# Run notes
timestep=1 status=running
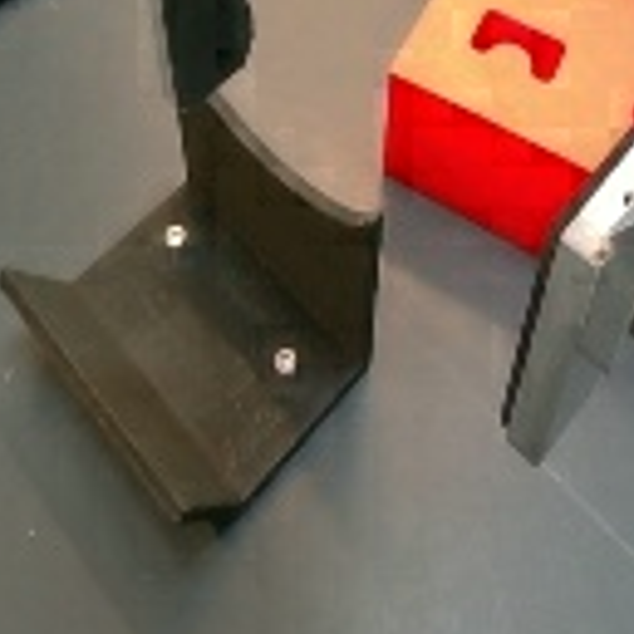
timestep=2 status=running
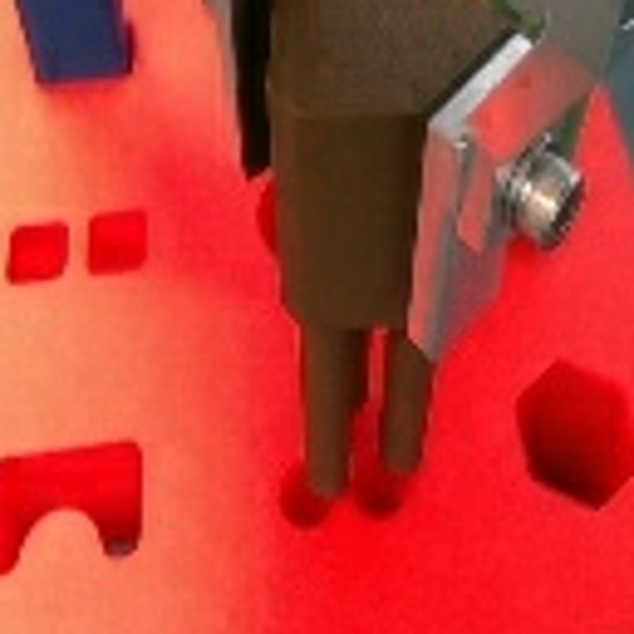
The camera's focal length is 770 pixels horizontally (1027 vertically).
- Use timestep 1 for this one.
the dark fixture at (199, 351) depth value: 33.9 cm
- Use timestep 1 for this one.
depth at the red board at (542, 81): 35.7 cm
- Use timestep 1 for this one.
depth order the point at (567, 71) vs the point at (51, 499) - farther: The point at (567, 71)
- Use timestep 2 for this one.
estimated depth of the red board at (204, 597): 19.3 cm
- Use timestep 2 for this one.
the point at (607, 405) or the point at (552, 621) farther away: The point at (607, 405)
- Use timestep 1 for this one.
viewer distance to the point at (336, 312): 32.8 cm
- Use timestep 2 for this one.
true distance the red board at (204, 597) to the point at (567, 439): 12.3 cm
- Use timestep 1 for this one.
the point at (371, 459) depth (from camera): 32.3 cm
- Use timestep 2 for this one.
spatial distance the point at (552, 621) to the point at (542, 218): 10.9 cm
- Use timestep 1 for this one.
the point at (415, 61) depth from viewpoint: 36.4 cm
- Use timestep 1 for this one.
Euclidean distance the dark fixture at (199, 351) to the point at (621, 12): 24.1 cm
